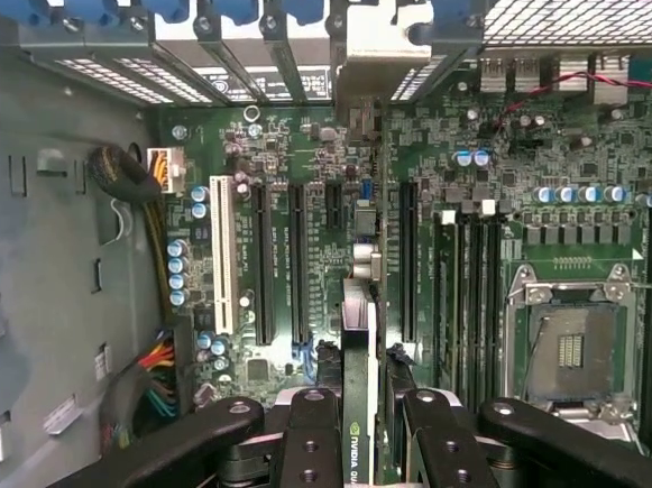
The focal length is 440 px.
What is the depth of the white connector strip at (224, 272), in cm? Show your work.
True span: about 8.4 cm
Opposite edges: (221, 176), (227, 332)
Span in pixels = sqrt((227 - 221)^2 + (332 - 176)^2) = 156 px
Distance from the camera = focal length * true span / span in pixels = 440 * 8.4 / 156 = 23.7 cm
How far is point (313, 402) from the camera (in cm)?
10.4
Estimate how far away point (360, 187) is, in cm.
24.6
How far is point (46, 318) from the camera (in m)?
0.16
